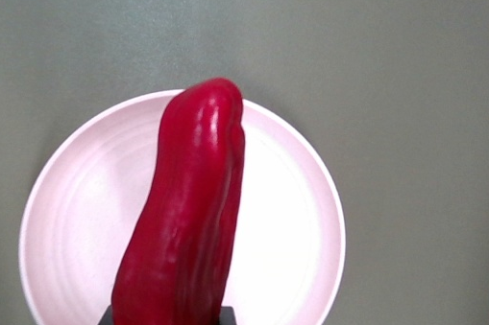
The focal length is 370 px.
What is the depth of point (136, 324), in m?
0.13
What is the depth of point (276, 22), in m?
0.23
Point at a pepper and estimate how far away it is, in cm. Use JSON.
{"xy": [169, 285], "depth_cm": 12.0}
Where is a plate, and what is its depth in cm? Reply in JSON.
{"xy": [88, 194], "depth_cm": 23.3}
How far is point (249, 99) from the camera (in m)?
0.24
